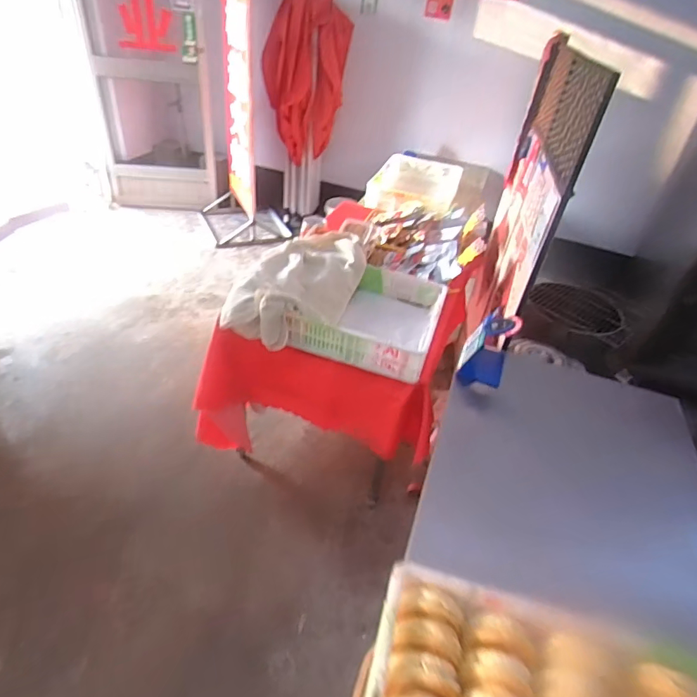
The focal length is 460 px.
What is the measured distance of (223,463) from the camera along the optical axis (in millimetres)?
1941

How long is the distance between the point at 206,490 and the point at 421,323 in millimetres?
1097

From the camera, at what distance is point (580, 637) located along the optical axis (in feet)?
2.147

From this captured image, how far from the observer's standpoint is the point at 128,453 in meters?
1.954

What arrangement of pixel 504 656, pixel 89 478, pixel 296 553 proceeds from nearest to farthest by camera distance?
pixel 504 656 → pixel 296 553 → pixel 89 478

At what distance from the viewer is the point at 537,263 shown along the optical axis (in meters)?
1.230

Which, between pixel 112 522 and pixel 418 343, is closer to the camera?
pixel 418 343

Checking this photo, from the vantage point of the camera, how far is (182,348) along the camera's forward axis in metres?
2.297

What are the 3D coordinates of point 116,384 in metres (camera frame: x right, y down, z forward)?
(-1.056, 0.166, 2.109)

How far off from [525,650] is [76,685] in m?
1.313

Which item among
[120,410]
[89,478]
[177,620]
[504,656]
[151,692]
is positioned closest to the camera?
[504,656]

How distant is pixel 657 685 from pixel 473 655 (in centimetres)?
24.3

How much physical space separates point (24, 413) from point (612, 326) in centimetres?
260.0

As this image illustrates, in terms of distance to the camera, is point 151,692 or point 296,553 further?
point 296,553

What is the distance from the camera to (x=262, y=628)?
4.702 ft

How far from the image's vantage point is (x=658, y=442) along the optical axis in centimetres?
114.8

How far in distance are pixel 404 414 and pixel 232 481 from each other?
853 millimetres

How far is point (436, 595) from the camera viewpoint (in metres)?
0.681

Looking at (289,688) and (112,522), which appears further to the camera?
(112,522)

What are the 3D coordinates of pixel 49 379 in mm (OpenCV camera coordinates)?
(-1270, 130, 1968)

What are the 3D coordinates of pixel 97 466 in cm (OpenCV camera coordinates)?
(-102.0, 47.8, 188.8)

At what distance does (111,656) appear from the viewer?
1352 millimetres

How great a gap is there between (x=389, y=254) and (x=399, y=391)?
72.6 cm
